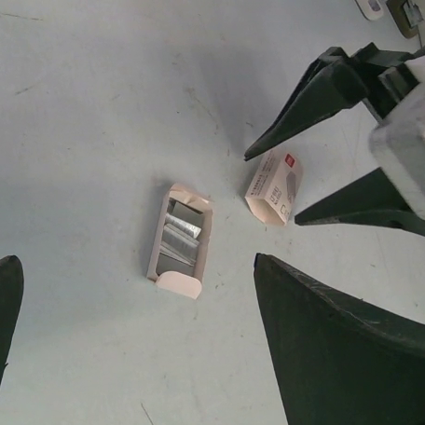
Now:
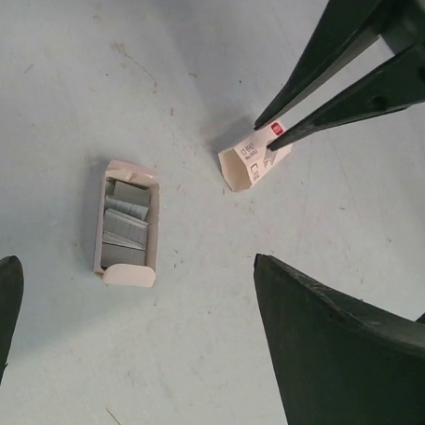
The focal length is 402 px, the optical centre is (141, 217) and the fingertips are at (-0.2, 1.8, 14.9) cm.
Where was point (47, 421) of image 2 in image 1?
[88, 403]
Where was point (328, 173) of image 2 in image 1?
[362, 231]
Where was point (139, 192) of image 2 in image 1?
[194, 215]
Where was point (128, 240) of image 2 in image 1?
[180, 255]
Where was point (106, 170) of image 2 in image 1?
[169, 190]
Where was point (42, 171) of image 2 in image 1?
[115, 182]
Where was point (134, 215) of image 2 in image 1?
[188, 233]
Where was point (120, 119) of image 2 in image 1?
[185, 151]
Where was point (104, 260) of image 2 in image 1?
[159, 268]
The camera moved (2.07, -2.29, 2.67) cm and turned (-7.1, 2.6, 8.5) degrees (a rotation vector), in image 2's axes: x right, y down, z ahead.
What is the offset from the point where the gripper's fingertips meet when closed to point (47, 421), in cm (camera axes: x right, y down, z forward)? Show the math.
Match in image 1: (88, 403)
Lens distortion: small
With the camera's turn undone = (88, 403) rotated by (7.1, -2.6, -8.5) degrees = (96, 353)
Shift in y = 353 − 421 = -68 px
Pixels from centre = 353 − 217 = 136 px
Depth = (focal length × move down − pixels from centre × move ahead) ÷ shift = (402 × (-2.29) − 136 × 2.67) ÷ (-68) = (-920.58 − 363.12) ÷ (-68) = -1283.7 ÷ (-68) = 18.9 cm
Right of the camera = (x − centre x) × depth ÷ focal length = (47 − 141) × 18.9 ÷ 402 = -4.4 cm
Down from the camera = (y − centre y) × depth ÷ focal length = (421 − 217) × 18.9 ÷ 402 = 9.6 cm
From the fingertips = (right, down, depth) − fingertips = (-4.4, 9.6, 18.9) − (-0.2, 1.8, 14.9) = (-4.2, 7.8, 4.0) cm
Between the fingers? no
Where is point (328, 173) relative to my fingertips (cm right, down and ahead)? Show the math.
Match in image 1: (362, 231)
Lens distortion: small
With the camera's turn undone = (362, 231) rotated by (7.1, -2.6, -8.5) degrees = (337, 150)
Shift in y = 150 − 173 = -23 px
Pixels from centre = 150 − 217 = -67 px
Depth = (focal length × move down − pixels from centre × move ahead) ÷ shift = (402 × (-2.29) − (-67) × 2.67) ÷ (-23) = (-920.58 − (-178.89)) ÷ (-23) = -741.69 ÷ (-23) = 32.2 cm
Right of the camera = (x − centre x) × depth ÷ focal length = (328 − 141) × 32.2 ÷ 402 = 15.0 cm
Down from the camera = (y − centre y) × depth ÷ focal length = (173 − 217) × 32.2 ÷ 402 = -3.5 cm
From the fingertips = (right, down, depth) − fingertips = (15.0, -3.5, 32.2) − (-0.2, 1.8, 14.9) = (15.2, -5.3, 17.3) cm
Between the fingers? no
